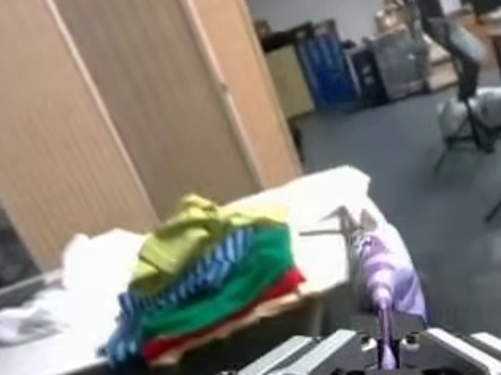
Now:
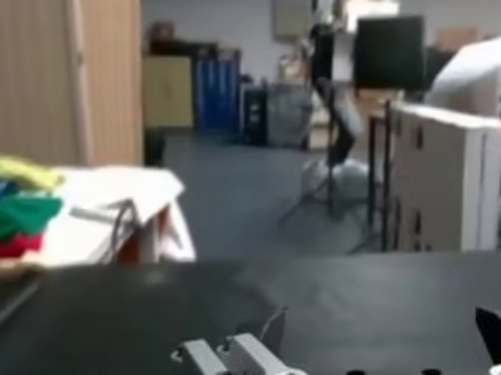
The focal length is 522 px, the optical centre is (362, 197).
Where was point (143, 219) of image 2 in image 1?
[357, 220]
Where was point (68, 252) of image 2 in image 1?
[326, 272]
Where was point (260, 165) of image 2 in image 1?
[393, 122]
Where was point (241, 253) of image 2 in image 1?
[412, 213]
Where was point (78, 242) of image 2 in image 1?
[327, 261]
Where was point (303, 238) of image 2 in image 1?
[464, 180]
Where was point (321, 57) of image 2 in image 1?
out of view
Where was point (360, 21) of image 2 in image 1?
out of view
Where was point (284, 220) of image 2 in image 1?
[438, 169]
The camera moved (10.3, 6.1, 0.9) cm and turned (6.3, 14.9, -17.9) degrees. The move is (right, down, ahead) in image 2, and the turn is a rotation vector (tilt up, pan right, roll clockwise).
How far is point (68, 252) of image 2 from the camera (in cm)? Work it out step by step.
Same point in image 1: (326, 272)
Lens distortion: small
With the camera's turn undone = (326, 272) rotated by (-6.3, -14.9, 17.9) degrees = (150, 299)
Disparity in x = 150 − 68 = 82 px
Pixels from centre = 150 − 362 = -212 px
Depth = (focal length × move right − pixels from centre × move ahead) ÷ disparity = (522 × 10.3 − (-212) × 0.9) ÷ 82 = (5376.6 − (-190.8)) ÷ 82 = 5567.4 ÷ 82 = 67.9 cm
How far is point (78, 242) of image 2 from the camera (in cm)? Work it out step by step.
Same point in image 1: (327, 261)
Lens distortion: small
With the camera's turn undone = (327, 261) rotated by (-6.3, -14.9, 17.9) degrees = (156, 288)
Disparity in x = 156 − 78 = 78 px
Pixels from centre = 156 − 362 = -206 px
Depth = (focal length × move right − pixels from centre × move ahead) ÷ disparity = (522 × 10.3 − (-206) × 0.9) ÷ 78 = (5376.6 − (-185.4)) ÷ 78 = 5562 ÷ 78 = 71.3 cm
